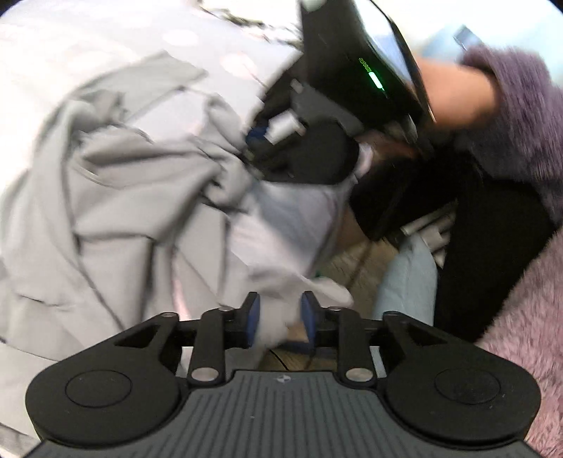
Prompt: Relative to the camera, is pixel <156, 108> farther off than pixel <279, 181>? Answer yes or no.
Response: yes

Prompt: Relative to the camera, is pixel <92, 173> farther off than pixel <326, 80>? Answer yes or no.
Response: yes

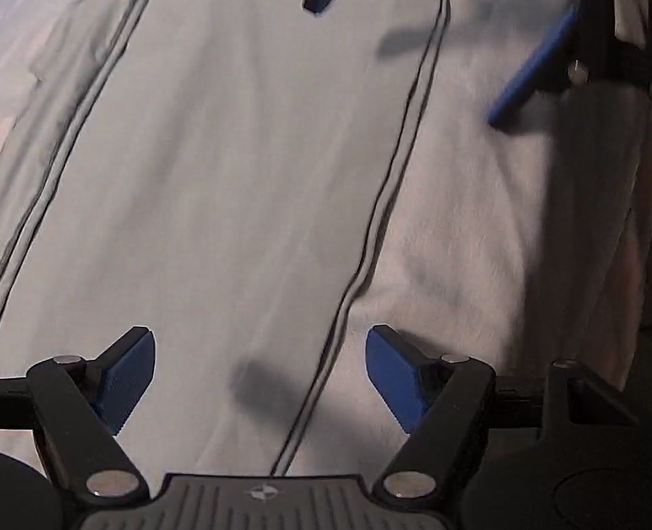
Prompt: Relative to the camera, is pixel <629, 416> farther off than pixel <561, 53>? Answer yes or no.
Response: no

Prompt: Relative to the camera, is pixel <326, 195> farther off than pixel <79, 432>? Answer yes or no.
Response: yes

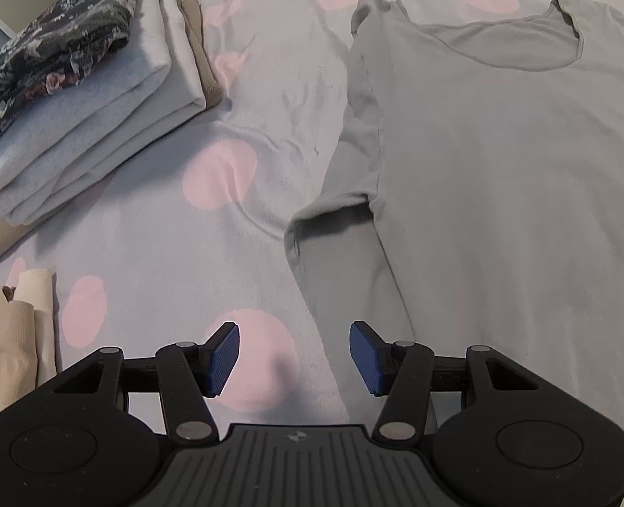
Prompt: Relative to the camera, is pixel <263, 8> farther off than pixel <381, 51>? Answer yes or no.
Response: yes

Prompt: Relative to the camera, is pixel <55, 297> farther off than pixel <26, 308>? Answer yes or no.
Response: yes

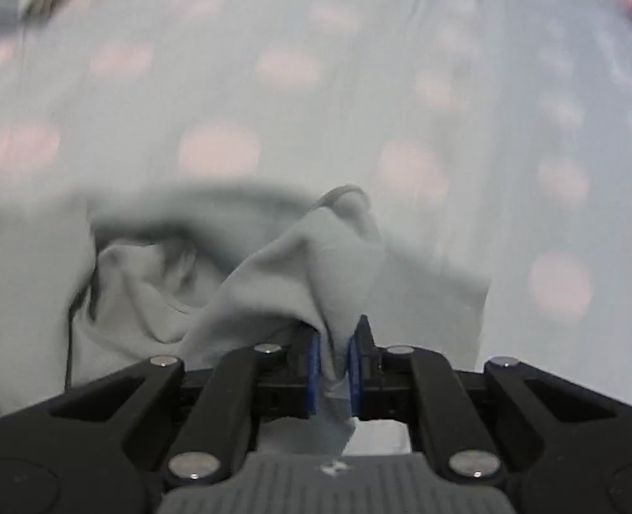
Prompt: Relative to the camera, is pixel <235, 426> farther off than pixel <441, 183>? Answer yes or no.
Response: no

Prompt: Relative to the camera, is pixel <135, 60> farther off than pixel <252, 177>? Answer yes or no.
Response: yes

